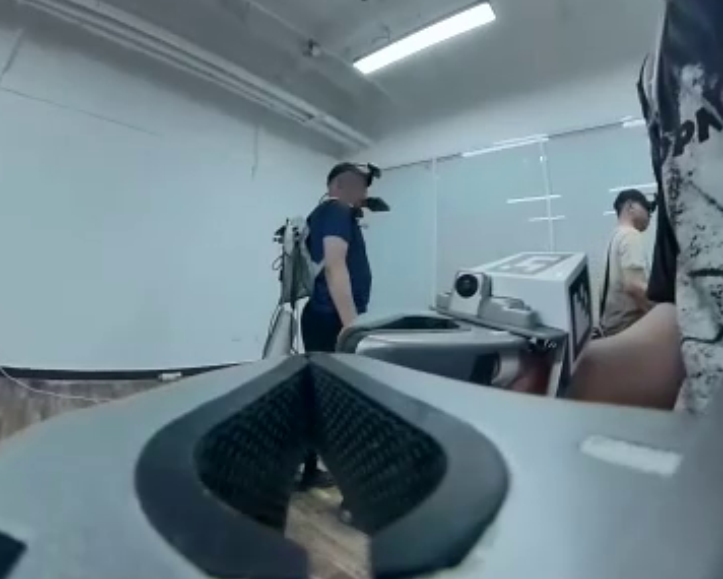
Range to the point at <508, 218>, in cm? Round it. 282 centimeters
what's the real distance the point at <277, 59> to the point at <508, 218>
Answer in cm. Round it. 302 centimeters
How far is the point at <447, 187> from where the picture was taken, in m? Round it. 3.17 meters
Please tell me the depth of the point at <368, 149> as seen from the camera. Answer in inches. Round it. 148 inches
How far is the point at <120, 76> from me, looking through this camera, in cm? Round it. 172 centimeters
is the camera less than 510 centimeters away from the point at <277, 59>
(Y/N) Y
